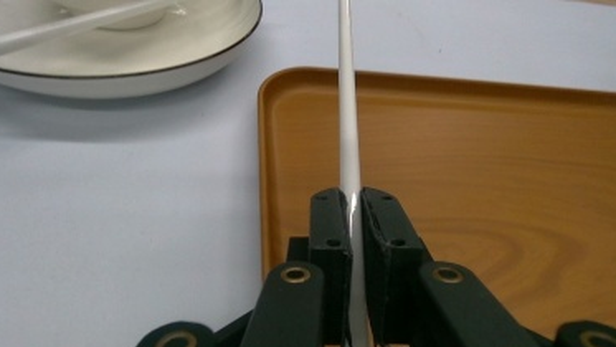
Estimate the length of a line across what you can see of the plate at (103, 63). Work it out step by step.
True size ≈ 12.3 cm
Edges: (27, 90), (258, 21)
Apparent size = √((258 - 27)² + (90 - 21)²) = 241 px
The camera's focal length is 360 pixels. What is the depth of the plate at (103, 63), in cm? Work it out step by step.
Depth = focal length · true size / apparent size = 360 · 12.3 / 241 = 18.4 cm
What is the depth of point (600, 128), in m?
0.251
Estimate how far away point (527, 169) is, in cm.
20.8
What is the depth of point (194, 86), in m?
0.212
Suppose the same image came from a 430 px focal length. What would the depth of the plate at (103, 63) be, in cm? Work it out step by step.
Depth = focal length · true size / apparent size = 430 · 12.3 / 241 = 21.9 cm
